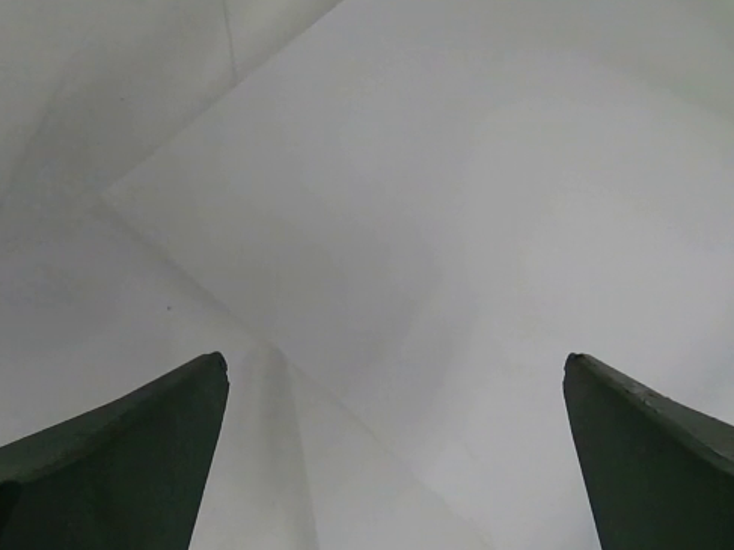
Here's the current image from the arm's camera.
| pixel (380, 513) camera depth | 237mm. |
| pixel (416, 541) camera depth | 245mm. |
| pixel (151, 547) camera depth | 105mm. |
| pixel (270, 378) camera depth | 211mm. |
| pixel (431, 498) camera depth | 240mm. |
